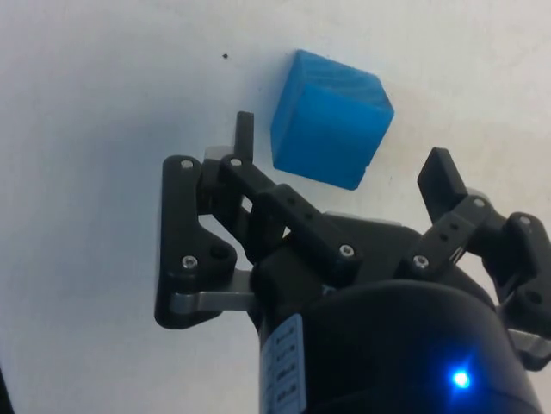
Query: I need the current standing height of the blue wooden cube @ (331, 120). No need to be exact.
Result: 6 centimetres.
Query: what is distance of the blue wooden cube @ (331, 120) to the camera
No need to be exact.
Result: 25 centimetres.
